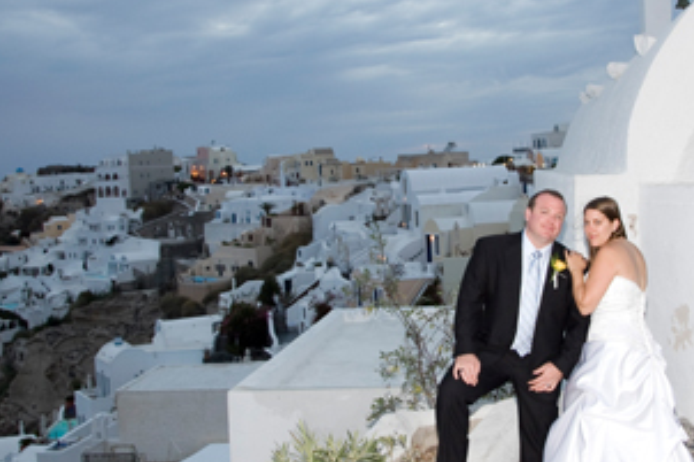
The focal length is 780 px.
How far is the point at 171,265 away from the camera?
5304cm

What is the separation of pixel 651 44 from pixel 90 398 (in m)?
26.5

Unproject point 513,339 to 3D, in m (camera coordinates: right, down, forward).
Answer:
(0.89, 0.57, 4.11)

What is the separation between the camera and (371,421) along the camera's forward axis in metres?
6.82

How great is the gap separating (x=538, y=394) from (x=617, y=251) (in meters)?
0.88

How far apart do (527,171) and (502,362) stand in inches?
1625

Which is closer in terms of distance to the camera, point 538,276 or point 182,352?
point 538,276

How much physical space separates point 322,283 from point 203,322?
5.48m

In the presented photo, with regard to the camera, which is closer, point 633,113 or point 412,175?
point 633,113

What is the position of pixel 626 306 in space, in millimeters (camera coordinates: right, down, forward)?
(1481, 403, 4026)

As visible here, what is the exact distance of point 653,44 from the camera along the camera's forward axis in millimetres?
7713

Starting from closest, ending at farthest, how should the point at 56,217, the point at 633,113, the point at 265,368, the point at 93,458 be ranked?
the point at 633,113 → the point at 265,368 → the point at 93,458 → the point at 56,217

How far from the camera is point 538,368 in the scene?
4.05m

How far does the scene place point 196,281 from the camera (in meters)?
46.7

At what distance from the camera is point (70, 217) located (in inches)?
2937

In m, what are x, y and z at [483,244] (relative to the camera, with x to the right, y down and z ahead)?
(0.74, 0.07, 4.14)

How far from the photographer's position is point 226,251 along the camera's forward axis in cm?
4738

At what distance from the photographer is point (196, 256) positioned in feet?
180

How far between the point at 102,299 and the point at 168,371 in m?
26.5

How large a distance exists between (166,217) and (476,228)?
45.6 m

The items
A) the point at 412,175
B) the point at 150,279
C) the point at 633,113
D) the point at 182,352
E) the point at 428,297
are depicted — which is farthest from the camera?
the point at 150,279

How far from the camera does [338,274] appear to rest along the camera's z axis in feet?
100

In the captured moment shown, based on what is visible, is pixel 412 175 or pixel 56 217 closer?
pixel 412 175
